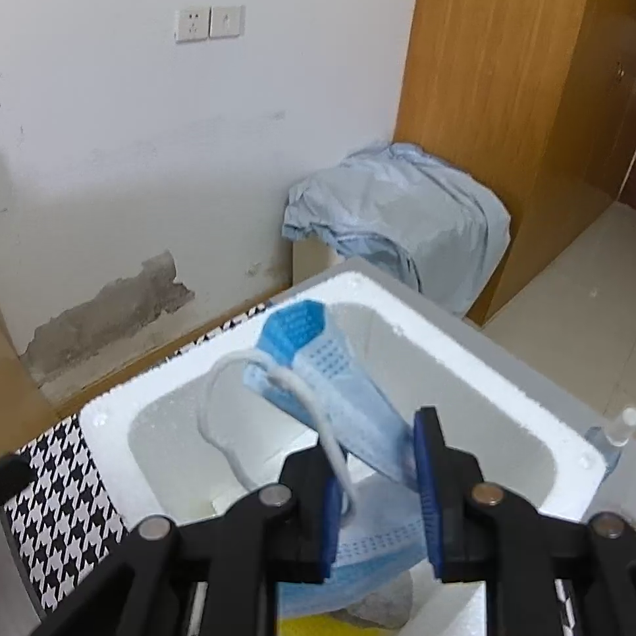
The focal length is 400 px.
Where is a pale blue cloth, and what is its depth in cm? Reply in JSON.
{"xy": [397, 215], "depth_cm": 112.2}
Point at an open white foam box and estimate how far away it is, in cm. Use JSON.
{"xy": [569, 446], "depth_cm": 16.6}
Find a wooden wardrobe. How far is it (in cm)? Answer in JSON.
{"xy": [509, 64], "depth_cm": 102.0}
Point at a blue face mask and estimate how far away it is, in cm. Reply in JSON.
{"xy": [326, 386], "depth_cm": 10.6}
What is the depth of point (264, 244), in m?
1.300
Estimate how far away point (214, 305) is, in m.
1.279
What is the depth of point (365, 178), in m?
1.269
